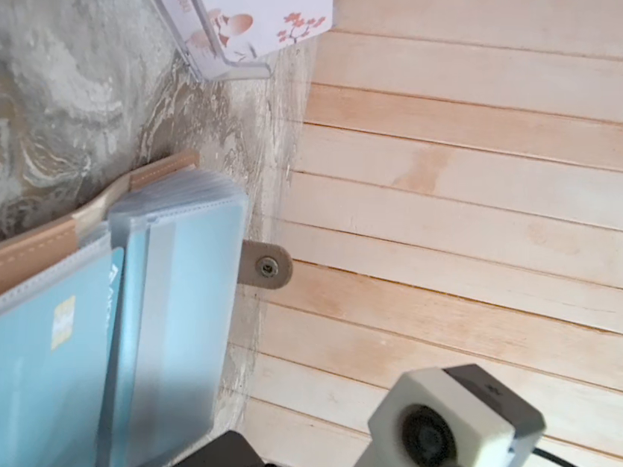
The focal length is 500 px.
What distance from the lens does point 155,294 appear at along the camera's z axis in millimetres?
149

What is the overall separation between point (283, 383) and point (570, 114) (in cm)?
50.5

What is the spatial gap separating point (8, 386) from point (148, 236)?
0.055m

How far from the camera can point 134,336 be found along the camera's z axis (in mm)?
146

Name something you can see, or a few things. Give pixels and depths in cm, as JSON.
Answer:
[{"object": "teal VIP card", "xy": [22, 405], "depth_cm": 10.2}, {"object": "blue-grey card", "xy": [178, 319], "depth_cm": 16.5}]

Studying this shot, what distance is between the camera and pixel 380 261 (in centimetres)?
75.5

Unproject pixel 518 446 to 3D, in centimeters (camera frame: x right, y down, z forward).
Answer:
(6.0, 6.1, 18.2)

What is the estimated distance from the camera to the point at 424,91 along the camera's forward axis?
74.6cm

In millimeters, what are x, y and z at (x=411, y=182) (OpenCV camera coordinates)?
(126, -67, 751)

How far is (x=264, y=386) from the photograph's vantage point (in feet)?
2.506

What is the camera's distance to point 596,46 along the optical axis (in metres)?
0.738

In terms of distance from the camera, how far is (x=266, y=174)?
454 mm

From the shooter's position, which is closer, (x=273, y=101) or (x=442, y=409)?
(x=442, y=409)

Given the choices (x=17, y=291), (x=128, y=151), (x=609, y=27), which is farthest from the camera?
(x=609, y=27)

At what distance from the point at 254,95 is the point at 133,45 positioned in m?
0.192

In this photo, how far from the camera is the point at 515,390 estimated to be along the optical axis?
0.762 m

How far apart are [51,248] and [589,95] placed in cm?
76.6

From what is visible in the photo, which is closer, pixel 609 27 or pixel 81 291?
pixel 81 291
